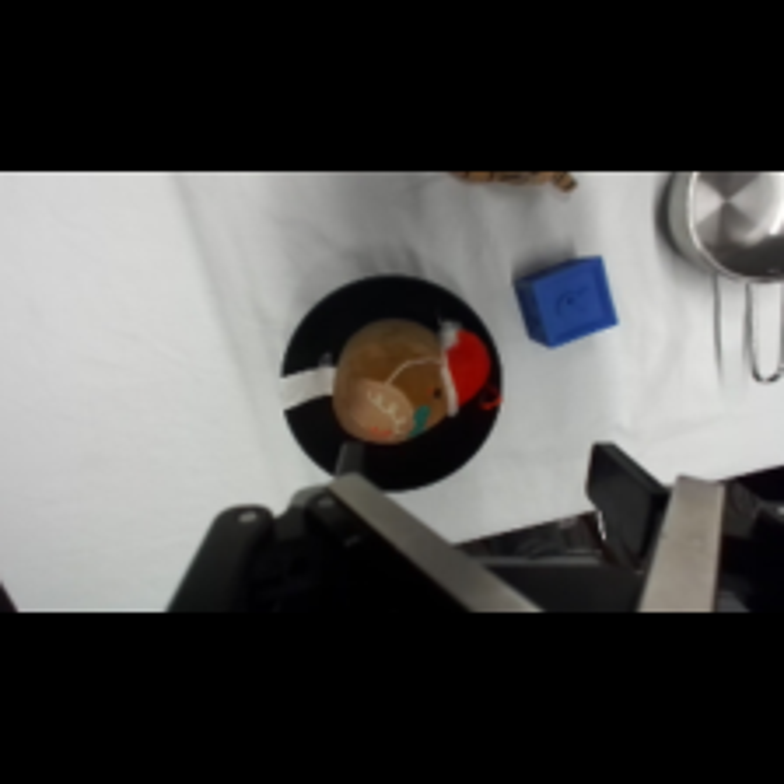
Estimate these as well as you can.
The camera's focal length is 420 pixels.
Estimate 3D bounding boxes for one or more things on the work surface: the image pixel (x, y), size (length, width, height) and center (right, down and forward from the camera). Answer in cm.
- blue cube: [568, 302], [6.3, 6.0, 4.9], [13.7, -7.5, 34.9] cm

